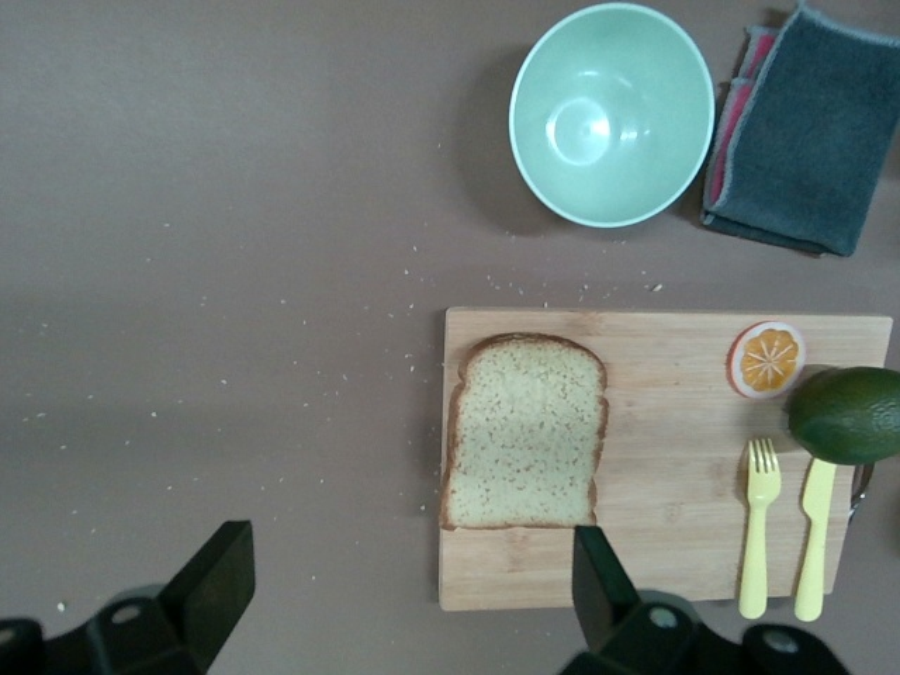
Query: Where does the smaller slice at pixel x=767, y=357 sit relative to the end effector, in its frame, along all three axes? Answer in mm. Digits only. Positive means left and down and forward.
Result: (-238, -21, 225)
Query: whats the distance gripper tips -> the wooden cutting board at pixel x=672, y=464
Answer in mm. Digits only.
Result: 301
